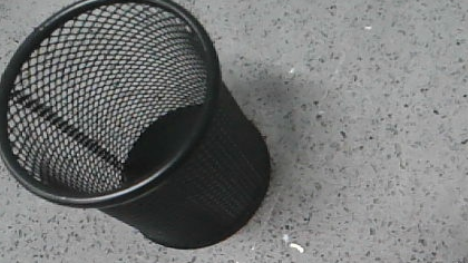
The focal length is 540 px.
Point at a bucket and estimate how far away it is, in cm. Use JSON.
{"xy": [120, 119], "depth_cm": 28.1}
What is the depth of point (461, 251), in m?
0.257
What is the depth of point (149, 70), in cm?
26.4
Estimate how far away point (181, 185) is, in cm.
20.4
